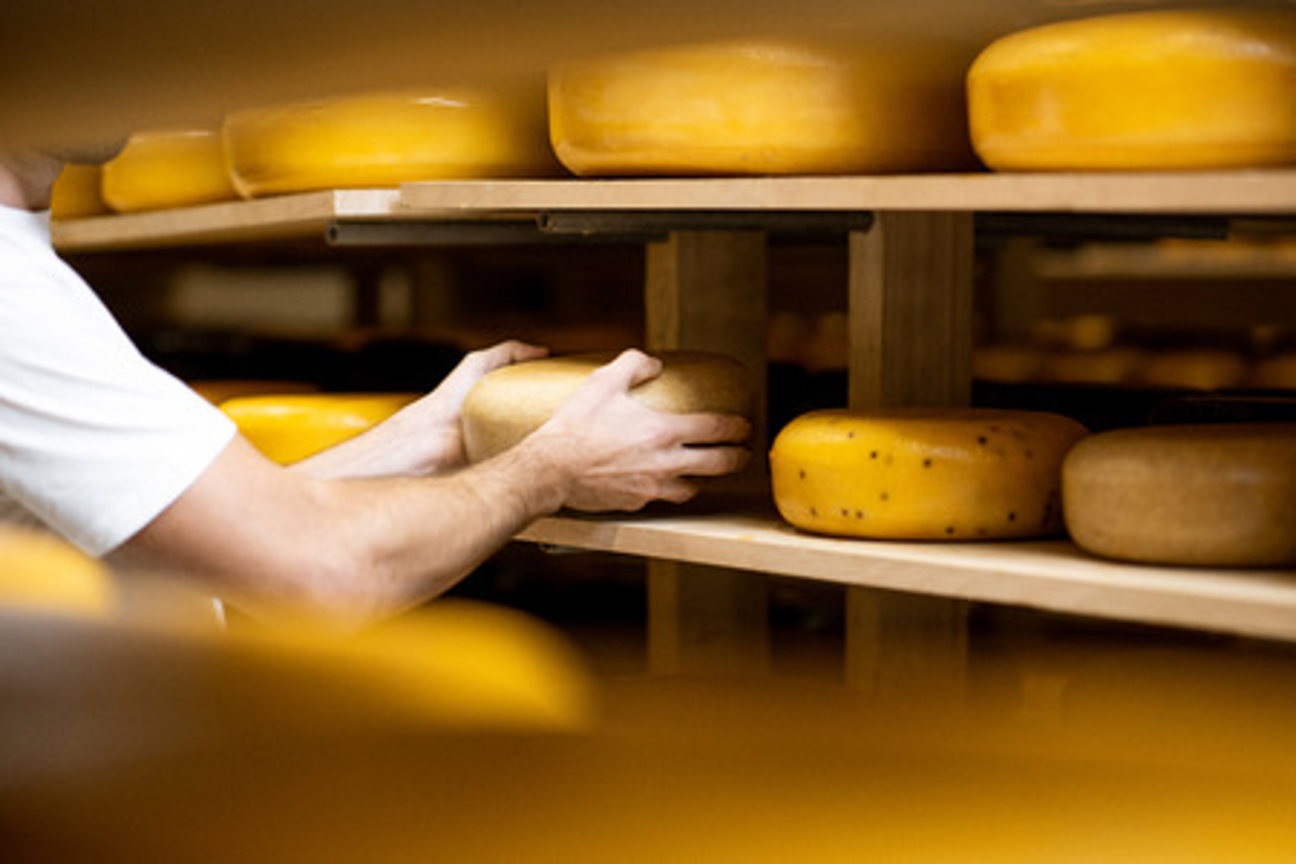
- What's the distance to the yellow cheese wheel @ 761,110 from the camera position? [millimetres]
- Roughly 2129 millimetres.
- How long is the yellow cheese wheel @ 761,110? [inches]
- It measures roughly 13.8 inches.
